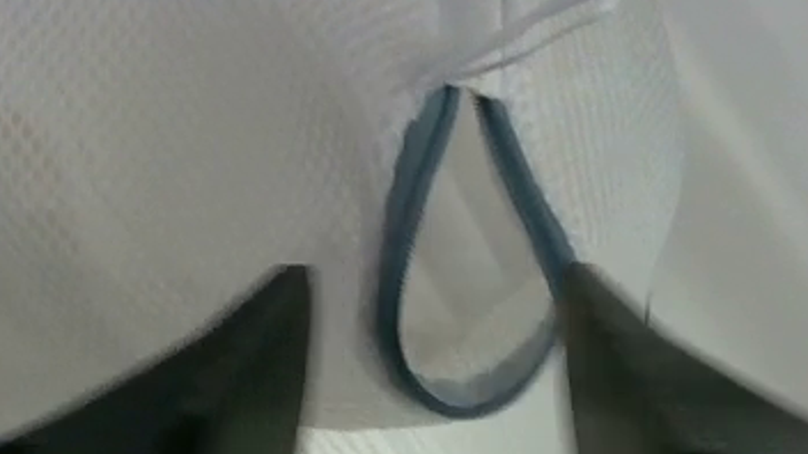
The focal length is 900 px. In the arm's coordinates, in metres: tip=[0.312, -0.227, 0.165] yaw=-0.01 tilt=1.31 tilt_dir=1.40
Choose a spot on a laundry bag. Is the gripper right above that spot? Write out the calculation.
Laundry bag: at (347, 35)
Where the gripper would land: (188, 399)
Offset right in the image ≈ -0.023 m (measured parallel to the ground, though from here the point appears right of the landing spot)
Offset up in the image ≈ 0.035 m
Image right, in the arm's axes = (cos(yaw), sin(yaw)) = (cos(-0.01), sin(-0.01)) = (1.000, -0.010)
Image up, in the arm's axes = (-sin(yaw), cos(yaw)) = (0.010, 1.000)
Move = offset right × image right + offset up × image up = -0.023 × (1.000, -0.010) + 0.035 × (0.010, 1.000) = (-0.023, 0.035) m
New position = tip + move = (0.312, -0.227) + (-0.023, 0.035) = (0.289, -0.192) m
Distance to move = √((-0.023)² + 0.035²) = 0.042 m
Lined up (within 0.02 m)? 0.042 ≥ 0.02, so no
